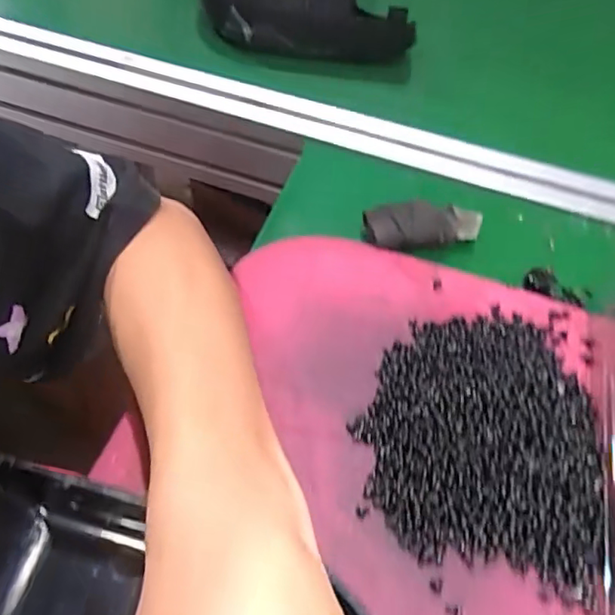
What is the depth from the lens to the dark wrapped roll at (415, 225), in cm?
35.6
